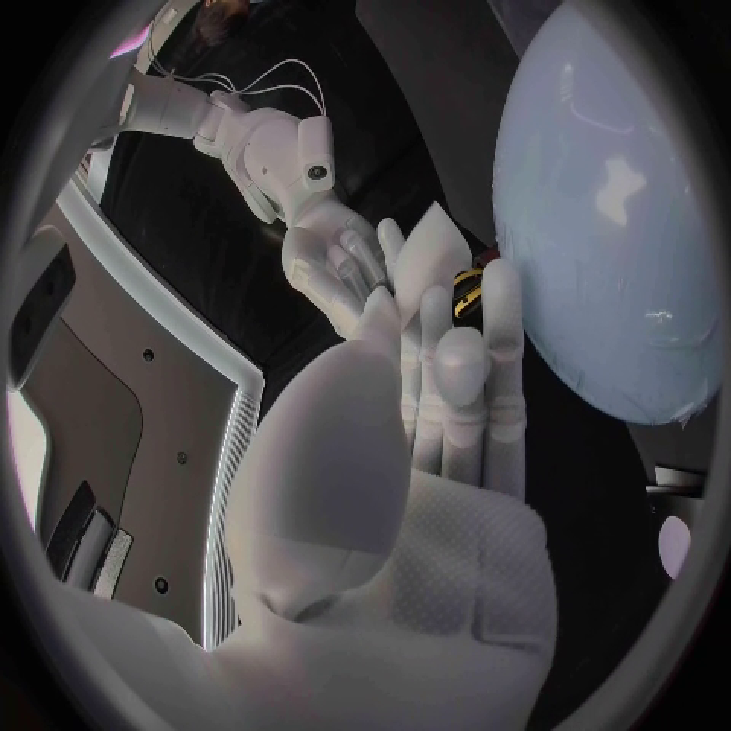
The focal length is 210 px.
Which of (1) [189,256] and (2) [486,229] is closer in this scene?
(2) [486,229]

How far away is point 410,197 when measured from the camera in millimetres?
971

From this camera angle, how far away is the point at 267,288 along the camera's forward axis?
119.4cm

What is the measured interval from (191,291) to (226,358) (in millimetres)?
484

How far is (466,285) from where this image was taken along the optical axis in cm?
31.2

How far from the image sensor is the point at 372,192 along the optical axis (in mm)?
958

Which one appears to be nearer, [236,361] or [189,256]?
[189,256]

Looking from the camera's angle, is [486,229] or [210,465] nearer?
[486,229]

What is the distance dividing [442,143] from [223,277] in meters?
1.333

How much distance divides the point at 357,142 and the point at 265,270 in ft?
2.546

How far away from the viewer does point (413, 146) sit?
799mm

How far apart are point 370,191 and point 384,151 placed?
0.187 m

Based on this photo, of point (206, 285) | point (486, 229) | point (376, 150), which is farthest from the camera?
point (206, 285)

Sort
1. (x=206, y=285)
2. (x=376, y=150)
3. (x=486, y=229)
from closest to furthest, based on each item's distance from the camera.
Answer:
(x=486, y=229) → (x=376, y=150) → (x=206, y=285)

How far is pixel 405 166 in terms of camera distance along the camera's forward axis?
2.848 feet

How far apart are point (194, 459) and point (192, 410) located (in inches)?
9.82

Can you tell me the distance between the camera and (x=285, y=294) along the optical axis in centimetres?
123.8

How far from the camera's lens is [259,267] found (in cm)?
109.7

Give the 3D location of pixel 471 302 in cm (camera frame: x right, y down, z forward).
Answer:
(19.5, -9.8, 35.3)

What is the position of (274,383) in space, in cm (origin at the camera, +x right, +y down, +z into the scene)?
(-71.4, 9.7, 149.4)

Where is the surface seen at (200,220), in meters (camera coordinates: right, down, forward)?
(-0.969, -0.684, 0.845)

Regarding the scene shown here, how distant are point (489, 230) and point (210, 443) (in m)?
1.615

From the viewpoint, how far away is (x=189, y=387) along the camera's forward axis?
1.046 meters
